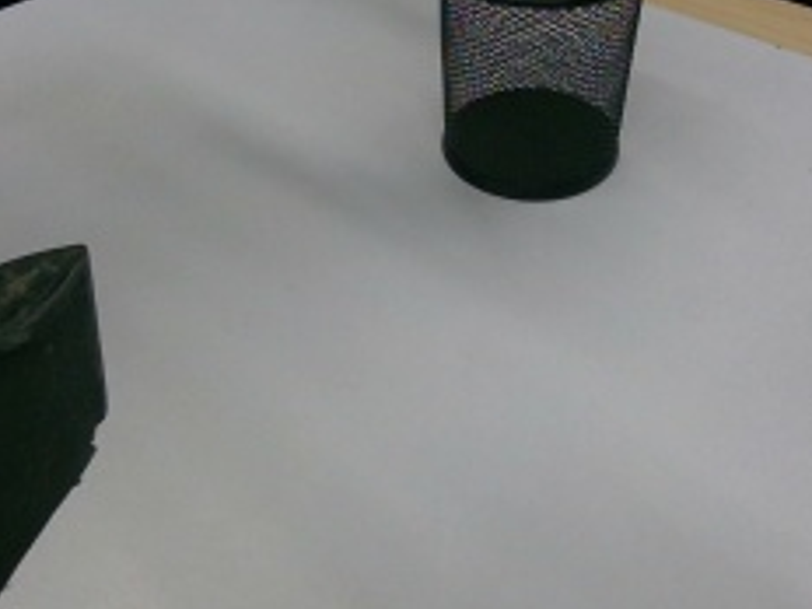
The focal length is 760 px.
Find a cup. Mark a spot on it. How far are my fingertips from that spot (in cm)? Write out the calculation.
Where the fingertips would meet: pixel (460, 281), depth: about 11.2 cm
Cup: pixel (540, 12), depth: about 27.8 cm
Ahead = object depth - fingertip depth = 27.8 - 11.2 = 16.6 cm
Right of the fingertips: about 4.3 cm
Down from the fingertips: about -8.6 cm
Total distance = sqrt(ahead^2 + right^2 + down^2) = sqrt(16.6^2 + 4.3^2 + (-8.6)^2) = 19.2 cm
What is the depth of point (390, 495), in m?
0.240
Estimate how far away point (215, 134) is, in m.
0.387
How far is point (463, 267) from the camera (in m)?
0.312
